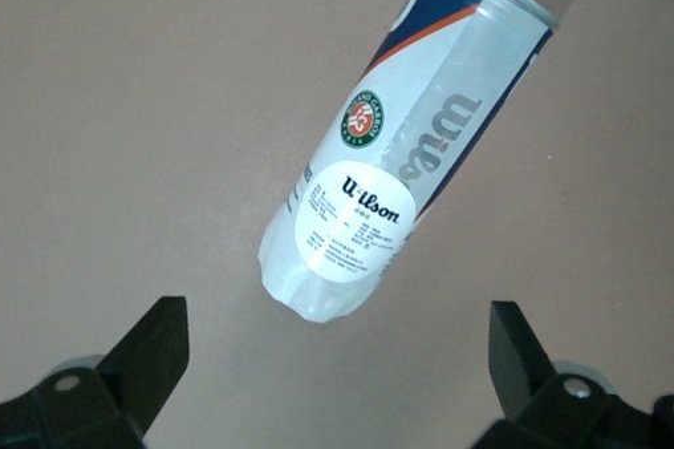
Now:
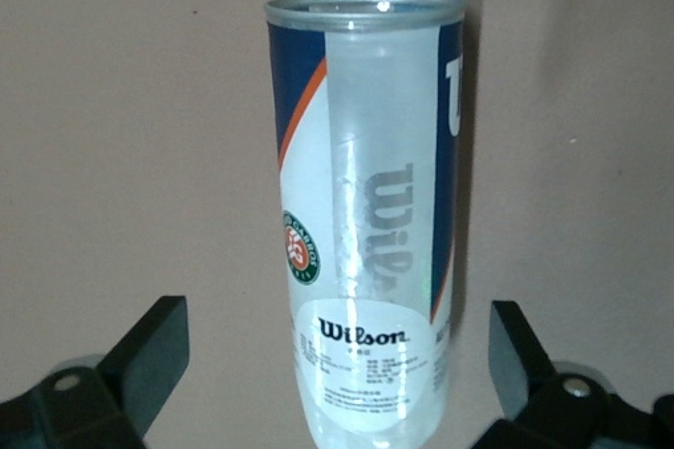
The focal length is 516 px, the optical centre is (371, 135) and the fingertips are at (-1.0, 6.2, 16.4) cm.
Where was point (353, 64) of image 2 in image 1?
[493, 17]
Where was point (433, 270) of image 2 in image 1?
[441, 182]
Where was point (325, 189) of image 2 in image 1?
[419, 86]
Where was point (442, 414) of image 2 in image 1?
[369, 295]
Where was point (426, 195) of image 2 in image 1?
[473, 128]
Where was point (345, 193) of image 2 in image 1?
[431, 96]
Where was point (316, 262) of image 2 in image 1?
[375, 134]
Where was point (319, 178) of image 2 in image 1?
[419, 77]
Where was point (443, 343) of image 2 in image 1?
[405, 244]
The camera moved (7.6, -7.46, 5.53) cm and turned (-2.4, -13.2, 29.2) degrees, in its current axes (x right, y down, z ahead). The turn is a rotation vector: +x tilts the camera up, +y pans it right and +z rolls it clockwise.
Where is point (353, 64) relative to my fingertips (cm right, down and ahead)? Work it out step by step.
Same point in image 1: (493, 17)
Lens distortion: small
Corrected for the turn = (493, 17) rotated by (2.4, 13.2, -29.2) degrees = (537, -94)
Disparity in x = 537 - 353 = 184 px
Pixels from centre = 537 - 371 = 166 px
Depth = (focal length * move right - pixels from centre * move ahead) / disparity = (516 * 7.6 - 166 * 5.53) / 184 = (3921.6 - 917.98) / 184 = 3003.62 / 184 = 16.3 cm
Right of the camera = (x - centre x) * depth / focal length = (353 - 371) * 16.3 / 516 = -0.6 cm
Down from the camera = (y - centre y) * depth / focal length = (64 - 135) * 16.3 / 516 = -2.2 cm
From the fingertips = (right, down, depth) - fingertips = (-0.6, -2.2, 16.3) - (-1.0, 6.2, 16.4) = (0.4, -8.4, -0.1) cm
Would closing now pinch that exact spot? no
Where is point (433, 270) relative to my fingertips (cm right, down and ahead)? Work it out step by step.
Same point in image 1: (441, 182)
Lens distortion: small
Corrected for the turn = (441, 182) rotated by (2.4, 13.2, -29.2) degrees = (573, 90)
Disparity in y = 90 - 270 = -180 px
Pixels from centre = 90 - 135 = -45 px
Depth = (focal length * move down - pixels from centre * move ahead) / disparity = (516 * (-7.46) - (-45) * 5.53) / (-180) = (-3849.36 - (-248.85)) / (-180) = -3600.51 / (-180) = 20.0 cm
Right of the camera = (x - centre x) * depth / focal length = (433 - 371) * 20.0 / 516 = 2.4 cm
Down from the camera = (y - centre y) * depth / focal length = (270 - 135) * 20.0 / 516 = 5.2 cm
From the fingertips = (right, down, depth) - fingertips = (2.4, 5.2, 20.0) - (-1.0, 6.2, 16.4) = (3.4, -1.0, 3.6) cm
Would closing now pinch that exact spot? no
